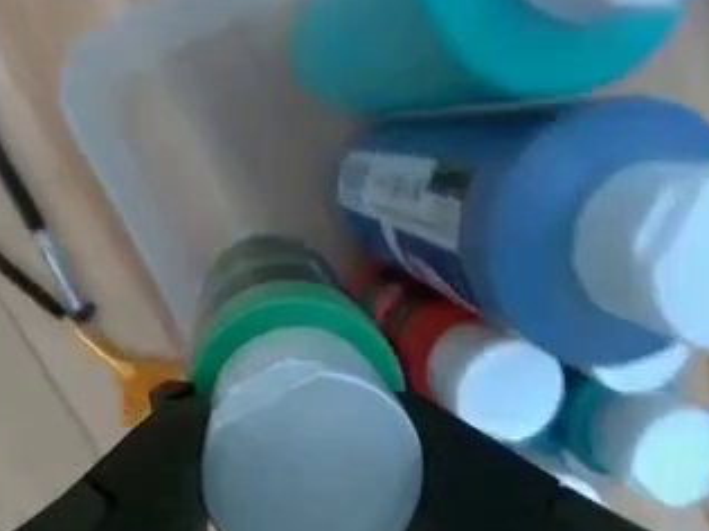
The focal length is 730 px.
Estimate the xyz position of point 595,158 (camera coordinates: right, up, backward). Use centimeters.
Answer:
(4.0, 1.8, -13.3)

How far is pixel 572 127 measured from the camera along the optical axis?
0.440 feet

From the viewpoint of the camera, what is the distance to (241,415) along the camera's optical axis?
0.277 feet

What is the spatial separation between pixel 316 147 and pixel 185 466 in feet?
0.644

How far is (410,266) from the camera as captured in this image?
193 mm

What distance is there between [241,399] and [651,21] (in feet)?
0.305

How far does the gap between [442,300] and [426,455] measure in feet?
0.405

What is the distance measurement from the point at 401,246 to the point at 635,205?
0.078 m

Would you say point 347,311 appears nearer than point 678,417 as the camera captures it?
Yes

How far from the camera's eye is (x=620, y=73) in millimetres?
134

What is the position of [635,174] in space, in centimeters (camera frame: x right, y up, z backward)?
(4.4, 1.4, -12.5)

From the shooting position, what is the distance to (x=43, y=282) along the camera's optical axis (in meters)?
0.247

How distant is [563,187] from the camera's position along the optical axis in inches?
5.25

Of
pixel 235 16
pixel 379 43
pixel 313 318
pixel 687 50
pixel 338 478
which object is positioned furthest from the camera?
pixel 687 50

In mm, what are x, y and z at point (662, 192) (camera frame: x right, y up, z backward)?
(45, 11, -117)

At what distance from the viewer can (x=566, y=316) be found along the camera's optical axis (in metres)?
0.139

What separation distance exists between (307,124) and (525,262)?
0.141 metres

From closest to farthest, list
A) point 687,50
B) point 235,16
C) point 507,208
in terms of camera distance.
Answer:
point 507,208
point 235,16
point 687,50

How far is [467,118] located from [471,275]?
0.043 m

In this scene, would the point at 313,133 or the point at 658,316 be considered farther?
the point at 313,133

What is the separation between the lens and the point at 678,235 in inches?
4.51

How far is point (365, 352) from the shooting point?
112mm

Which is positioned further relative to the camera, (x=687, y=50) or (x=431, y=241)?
(x=687, y=50)
